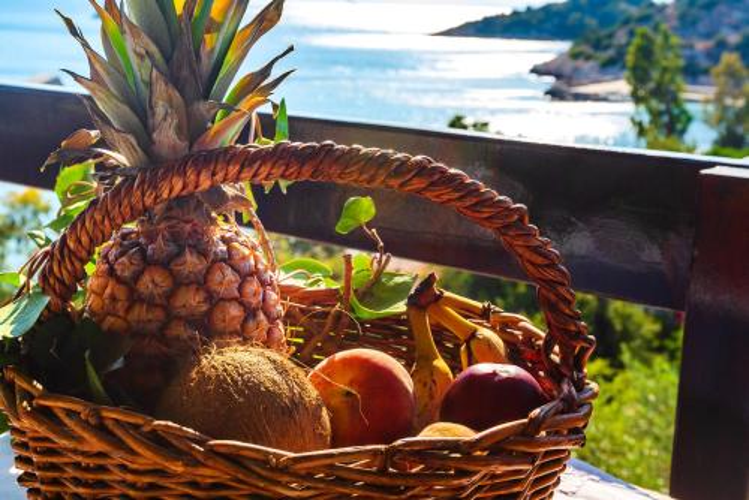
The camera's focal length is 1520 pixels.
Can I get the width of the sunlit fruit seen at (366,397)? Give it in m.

0.077 metres

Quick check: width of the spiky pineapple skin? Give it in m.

0.135 metres

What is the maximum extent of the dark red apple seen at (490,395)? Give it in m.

0.068 metres

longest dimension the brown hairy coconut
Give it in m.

0.103 metres

